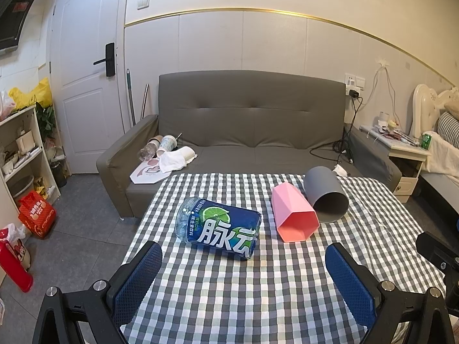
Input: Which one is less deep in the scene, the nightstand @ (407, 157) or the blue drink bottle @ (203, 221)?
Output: the blue drink bottle
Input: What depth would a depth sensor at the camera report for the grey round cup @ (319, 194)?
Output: 316mm
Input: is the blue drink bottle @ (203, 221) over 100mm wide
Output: no
